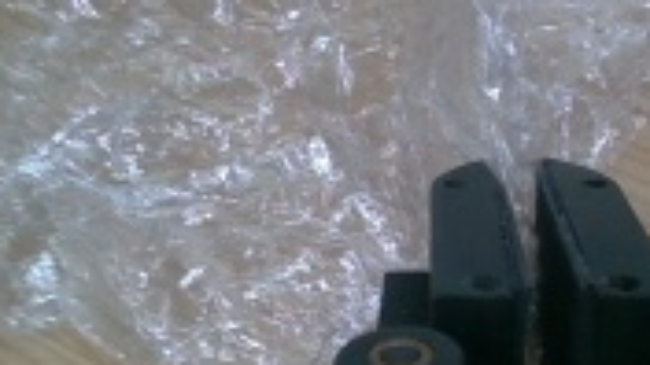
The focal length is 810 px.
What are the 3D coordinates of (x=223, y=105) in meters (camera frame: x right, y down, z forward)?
(-0.016, -0.013, 0.134)

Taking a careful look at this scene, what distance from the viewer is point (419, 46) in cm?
13.3

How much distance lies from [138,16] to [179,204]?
0.054 metres

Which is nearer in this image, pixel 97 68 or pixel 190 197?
pixel 190 197

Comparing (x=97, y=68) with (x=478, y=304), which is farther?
(x=97, y=68)

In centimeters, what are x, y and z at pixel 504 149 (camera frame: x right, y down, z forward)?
(2.6, -0.5, 11.3)

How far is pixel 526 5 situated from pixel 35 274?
0.088 m

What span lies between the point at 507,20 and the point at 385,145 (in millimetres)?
33

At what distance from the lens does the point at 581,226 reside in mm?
82

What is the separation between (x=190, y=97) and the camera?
13.8cm

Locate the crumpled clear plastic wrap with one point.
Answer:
(227,94)

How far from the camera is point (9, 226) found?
4.80 inches

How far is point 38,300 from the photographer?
11.2cm

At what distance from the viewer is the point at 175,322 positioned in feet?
0.342

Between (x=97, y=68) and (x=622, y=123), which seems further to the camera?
(x=97, y=68)

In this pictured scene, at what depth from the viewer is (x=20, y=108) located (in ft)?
0.470

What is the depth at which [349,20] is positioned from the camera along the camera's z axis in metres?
0.143

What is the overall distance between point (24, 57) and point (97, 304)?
6.5 centimetres
